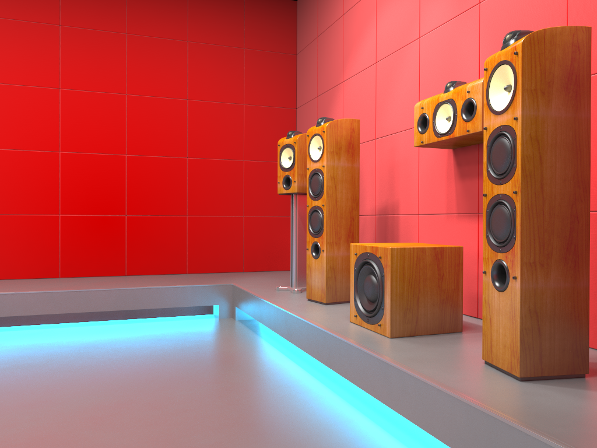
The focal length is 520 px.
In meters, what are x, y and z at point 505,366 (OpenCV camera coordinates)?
(0.63, 0.43, 1.56)

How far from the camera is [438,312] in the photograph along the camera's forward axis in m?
2.12

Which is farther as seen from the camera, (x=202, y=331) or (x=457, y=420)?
(x=202, y=331)

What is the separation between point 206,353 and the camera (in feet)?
9.11

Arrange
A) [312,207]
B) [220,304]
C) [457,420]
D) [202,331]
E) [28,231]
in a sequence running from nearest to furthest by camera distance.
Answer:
1. [457,420]
2. [312,207]
3. [202,331]
4. [220,304]
5. [28,231]

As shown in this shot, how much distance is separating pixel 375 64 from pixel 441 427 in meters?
2.54

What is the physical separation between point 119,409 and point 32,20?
339cm

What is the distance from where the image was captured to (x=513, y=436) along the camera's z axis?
3.89ft

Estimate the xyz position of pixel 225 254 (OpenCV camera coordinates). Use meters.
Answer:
(-0.64, 0.27, 4.57)

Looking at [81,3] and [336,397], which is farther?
[81,3]

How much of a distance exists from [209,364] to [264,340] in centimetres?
57

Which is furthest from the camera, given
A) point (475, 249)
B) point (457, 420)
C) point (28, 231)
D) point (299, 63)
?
point (299, 63)

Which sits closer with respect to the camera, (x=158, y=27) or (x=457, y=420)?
(x=457, y=420)

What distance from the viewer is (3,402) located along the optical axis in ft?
6.63

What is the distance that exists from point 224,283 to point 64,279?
50.2 inches

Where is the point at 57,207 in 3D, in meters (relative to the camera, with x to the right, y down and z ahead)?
(-1.91, -0.13, 4.09)

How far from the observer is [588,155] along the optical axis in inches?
60.3

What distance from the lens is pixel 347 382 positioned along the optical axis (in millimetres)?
2278

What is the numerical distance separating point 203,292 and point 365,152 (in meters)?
1.51

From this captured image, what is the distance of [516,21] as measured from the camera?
2236mm

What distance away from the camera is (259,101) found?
467 centimetres

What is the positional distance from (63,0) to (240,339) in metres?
3.06

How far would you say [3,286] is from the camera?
3.57m
